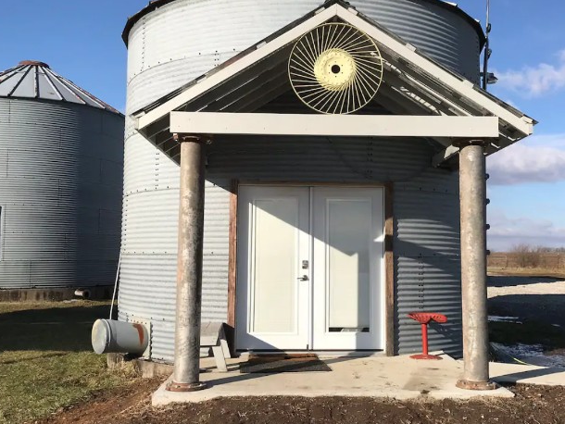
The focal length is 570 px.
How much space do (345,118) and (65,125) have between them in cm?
1662

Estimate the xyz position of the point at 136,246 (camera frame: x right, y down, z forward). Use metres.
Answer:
(-2.39, 0.57, 9.57)

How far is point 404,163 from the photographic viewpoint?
8.63 m

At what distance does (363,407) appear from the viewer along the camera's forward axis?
5664mm

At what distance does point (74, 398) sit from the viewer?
7.67m

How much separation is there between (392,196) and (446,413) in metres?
3.67

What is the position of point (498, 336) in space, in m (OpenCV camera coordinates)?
(5.15, 2.97, 13.42)

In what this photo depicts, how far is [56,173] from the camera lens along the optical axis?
2019 cm

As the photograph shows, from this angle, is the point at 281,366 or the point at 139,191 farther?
the point at 139,191

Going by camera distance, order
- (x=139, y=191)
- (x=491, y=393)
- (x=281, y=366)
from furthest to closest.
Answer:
(x=139, y=191)
(x=281, y=366)
(x=491, y=393)

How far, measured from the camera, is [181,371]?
629 centimetres

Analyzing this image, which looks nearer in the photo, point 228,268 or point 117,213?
point 228,268

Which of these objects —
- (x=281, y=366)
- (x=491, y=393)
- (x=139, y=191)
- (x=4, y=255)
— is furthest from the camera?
(x=4, y=255)

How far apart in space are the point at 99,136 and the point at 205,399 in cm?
1733

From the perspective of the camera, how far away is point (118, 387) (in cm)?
821

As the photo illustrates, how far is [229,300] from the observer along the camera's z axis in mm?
8345

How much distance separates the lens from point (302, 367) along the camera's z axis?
737cm

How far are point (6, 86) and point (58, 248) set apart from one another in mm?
6217

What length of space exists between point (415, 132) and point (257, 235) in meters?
3.12

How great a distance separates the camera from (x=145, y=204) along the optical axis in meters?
9.39

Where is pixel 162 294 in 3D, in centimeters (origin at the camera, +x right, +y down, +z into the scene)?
(-184, 128, 897)

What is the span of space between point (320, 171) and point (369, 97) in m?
1.84
